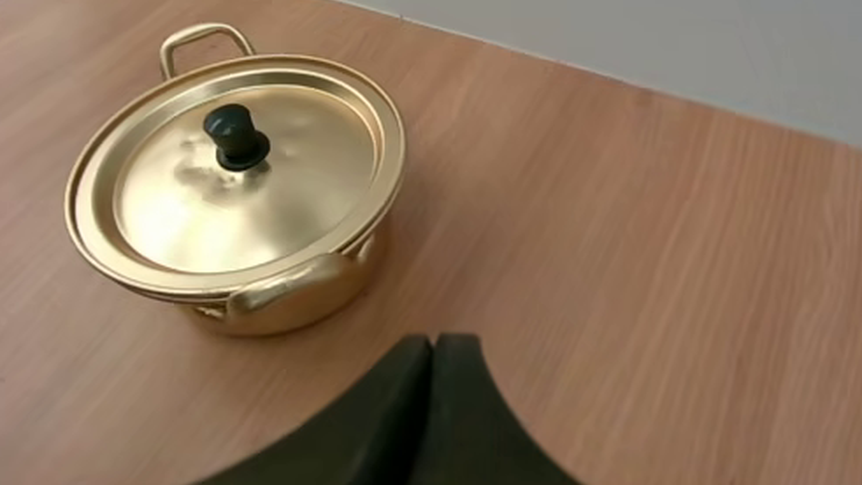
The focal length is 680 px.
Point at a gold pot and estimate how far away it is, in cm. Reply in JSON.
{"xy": [232, 197], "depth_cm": 33.3}
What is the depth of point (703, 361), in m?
0.351
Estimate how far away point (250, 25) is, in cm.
55.5
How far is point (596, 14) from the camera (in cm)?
46.9
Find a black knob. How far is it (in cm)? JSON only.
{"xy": [243, 146], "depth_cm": 33.7}
